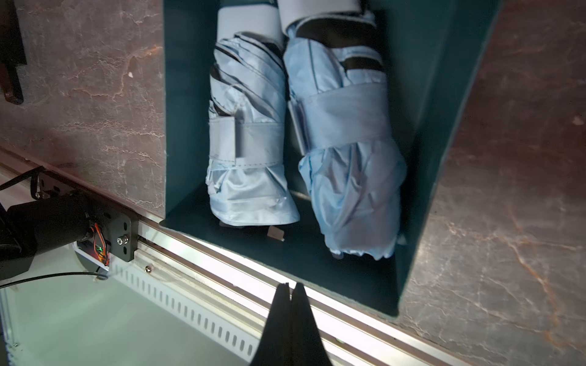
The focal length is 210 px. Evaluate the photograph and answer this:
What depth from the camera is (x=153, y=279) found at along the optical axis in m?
0.288

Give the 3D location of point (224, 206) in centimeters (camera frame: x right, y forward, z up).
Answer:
(-5.0, 16.0, -1.9)

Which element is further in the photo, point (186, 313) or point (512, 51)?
point (186, 313)

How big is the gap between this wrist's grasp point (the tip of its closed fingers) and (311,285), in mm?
41

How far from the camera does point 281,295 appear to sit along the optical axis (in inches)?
3.36

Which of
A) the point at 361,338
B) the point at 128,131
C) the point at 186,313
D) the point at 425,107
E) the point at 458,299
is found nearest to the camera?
the point at 425,107

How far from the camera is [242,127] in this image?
5.71 inches

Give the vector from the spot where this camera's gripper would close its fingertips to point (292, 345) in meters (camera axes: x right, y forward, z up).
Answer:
(0.000, -0.032, 0.003)

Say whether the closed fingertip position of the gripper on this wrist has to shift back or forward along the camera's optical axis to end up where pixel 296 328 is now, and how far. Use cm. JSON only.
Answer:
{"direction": "back", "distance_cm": 2.7}

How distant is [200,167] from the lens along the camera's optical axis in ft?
0.648

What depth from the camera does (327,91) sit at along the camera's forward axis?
0.122 m

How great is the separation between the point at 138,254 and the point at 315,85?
12.50 inches

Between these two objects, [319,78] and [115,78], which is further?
[115,78]

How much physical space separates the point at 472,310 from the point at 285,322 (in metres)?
0.186

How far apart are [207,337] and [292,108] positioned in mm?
299

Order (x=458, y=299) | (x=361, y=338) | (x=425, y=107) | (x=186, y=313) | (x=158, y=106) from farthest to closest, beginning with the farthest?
(x=186, y=313), (x=158, y=106), (x=361, y=338), (x=458, y=299), (x=425, y=107)

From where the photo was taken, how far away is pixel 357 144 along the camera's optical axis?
0.122 meters

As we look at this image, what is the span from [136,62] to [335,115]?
24.5cm

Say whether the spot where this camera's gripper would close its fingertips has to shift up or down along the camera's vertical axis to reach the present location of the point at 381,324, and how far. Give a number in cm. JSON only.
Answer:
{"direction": "down", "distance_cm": 7.9}

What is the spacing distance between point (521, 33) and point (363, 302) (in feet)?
0.609

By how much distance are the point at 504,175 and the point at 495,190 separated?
1.1 cm

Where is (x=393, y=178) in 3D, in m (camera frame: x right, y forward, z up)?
(0.064, 0.126, 0.001)

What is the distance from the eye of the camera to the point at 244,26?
14.8 centimetres

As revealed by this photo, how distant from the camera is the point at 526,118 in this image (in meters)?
0.136

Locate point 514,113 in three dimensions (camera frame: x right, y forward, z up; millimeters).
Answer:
(151, 137, 41)

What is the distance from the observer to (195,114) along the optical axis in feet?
0.579

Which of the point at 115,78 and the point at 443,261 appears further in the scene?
the point at 115,78
